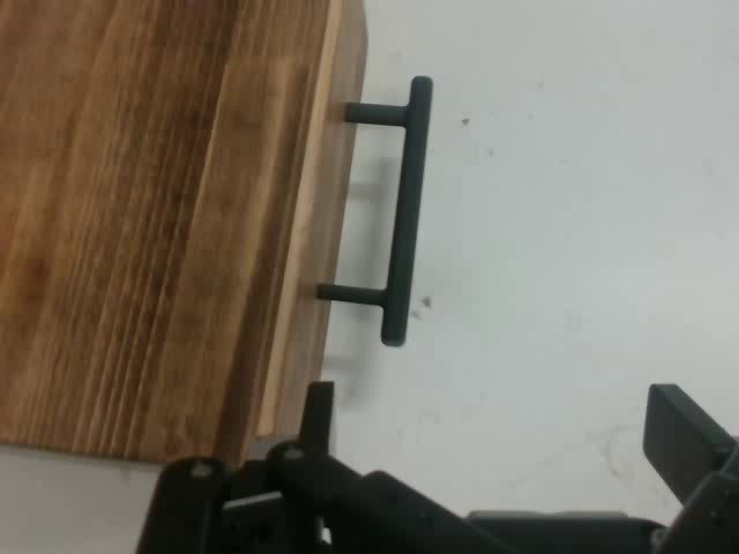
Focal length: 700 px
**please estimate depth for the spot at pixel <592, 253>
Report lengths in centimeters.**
Seen from the camera, the spot at pixel <592, 253> lies at a depth of 48.7 cm.

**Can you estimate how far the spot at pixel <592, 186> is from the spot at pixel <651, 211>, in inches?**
The actual distance between the spot at pixel <651, 211> and the spot at pixel <592, 186> is close to 1.7 in.

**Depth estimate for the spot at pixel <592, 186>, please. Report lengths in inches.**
Seen from the camera, the spot at pixel <592, 186> lies at a depth of 19.8 in.

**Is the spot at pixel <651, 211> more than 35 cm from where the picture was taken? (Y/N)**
Y.

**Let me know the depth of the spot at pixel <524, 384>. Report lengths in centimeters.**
The spot at pixel <524, 384> appears at a camera distance of 45.9 cm.

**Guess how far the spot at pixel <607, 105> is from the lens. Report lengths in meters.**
The z-distance from the camera to the spot at pixel <607, 105> is 0.525 m.

